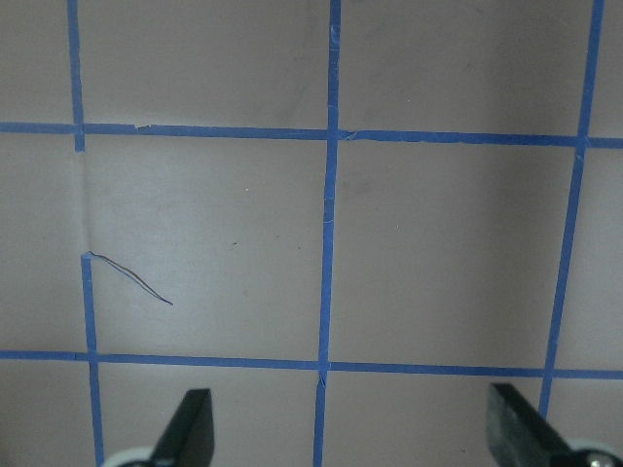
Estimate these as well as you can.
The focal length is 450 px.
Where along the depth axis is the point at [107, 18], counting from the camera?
41.5 cm
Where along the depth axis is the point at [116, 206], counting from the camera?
44.8 cm
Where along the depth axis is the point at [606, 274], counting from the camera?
45.4 cm
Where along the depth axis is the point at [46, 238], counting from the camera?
45.6 cm
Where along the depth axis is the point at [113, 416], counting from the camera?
49.3 cm
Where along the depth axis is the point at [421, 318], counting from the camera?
46.6 cm
